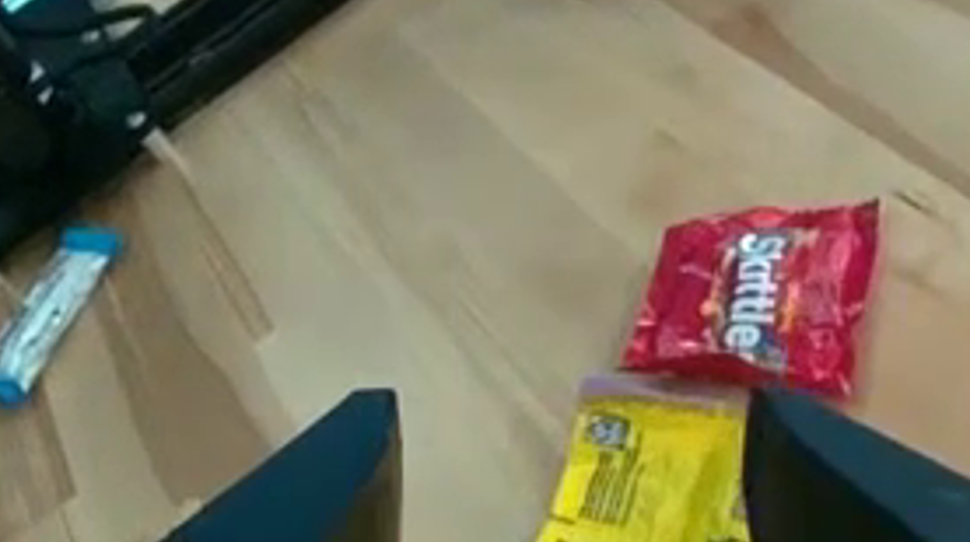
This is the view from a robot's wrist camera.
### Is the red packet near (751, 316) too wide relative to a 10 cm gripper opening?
No

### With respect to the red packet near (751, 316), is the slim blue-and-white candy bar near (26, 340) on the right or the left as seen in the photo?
Left

